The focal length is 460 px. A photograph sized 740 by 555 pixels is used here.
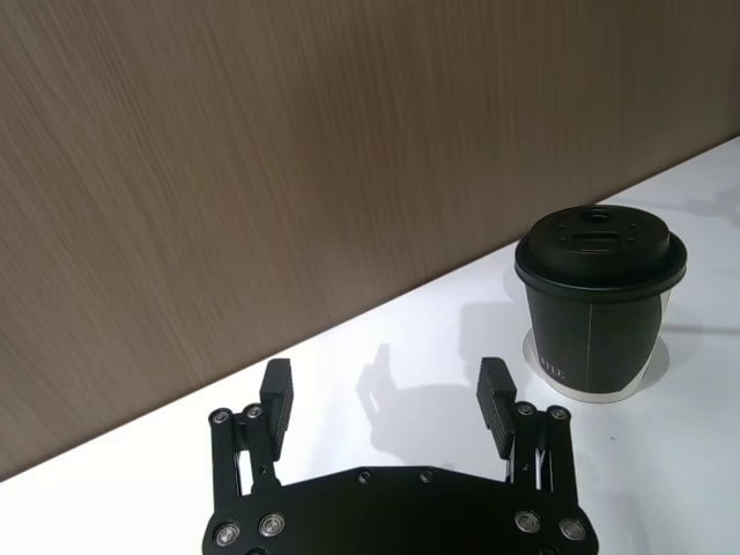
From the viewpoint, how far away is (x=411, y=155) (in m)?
0.390

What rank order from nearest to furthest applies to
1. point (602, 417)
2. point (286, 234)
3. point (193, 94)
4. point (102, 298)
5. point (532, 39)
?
point (602, 417)
point (193, 94)
point (102, 298)
point (286, 234)
point (532, 39)

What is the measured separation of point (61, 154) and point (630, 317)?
1.126ft

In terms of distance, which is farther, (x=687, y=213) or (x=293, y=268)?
(x=687, y=213)

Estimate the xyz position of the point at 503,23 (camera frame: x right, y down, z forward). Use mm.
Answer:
(114, -217, 381)

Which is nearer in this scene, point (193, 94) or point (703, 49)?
point (193, 94)

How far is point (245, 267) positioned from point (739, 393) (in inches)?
13.21

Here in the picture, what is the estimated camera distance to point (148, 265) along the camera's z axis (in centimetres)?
32.7

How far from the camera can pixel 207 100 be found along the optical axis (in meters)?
0.302

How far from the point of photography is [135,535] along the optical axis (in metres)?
0.269

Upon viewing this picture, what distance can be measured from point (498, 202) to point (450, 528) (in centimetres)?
39.2

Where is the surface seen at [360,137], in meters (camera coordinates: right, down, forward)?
(-0.007, -0.114, 0.363)

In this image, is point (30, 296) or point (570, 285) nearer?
point (570, 285)

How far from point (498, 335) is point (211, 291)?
0.227 m

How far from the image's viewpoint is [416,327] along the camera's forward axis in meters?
0.388

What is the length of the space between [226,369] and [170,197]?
6.04 inches

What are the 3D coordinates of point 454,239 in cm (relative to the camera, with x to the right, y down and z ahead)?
(8.5, -4.0, 45.0)

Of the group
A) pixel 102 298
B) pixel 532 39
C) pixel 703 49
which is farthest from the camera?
pixel 703 49

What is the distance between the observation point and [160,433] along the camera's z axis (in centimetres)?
34.2

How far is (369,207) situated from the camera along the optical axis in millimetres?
392

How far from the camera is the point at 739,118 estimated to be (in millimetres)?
591

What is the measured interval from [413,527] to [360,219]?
1.002ft

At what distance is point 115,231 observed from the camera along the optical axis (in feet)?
1.009
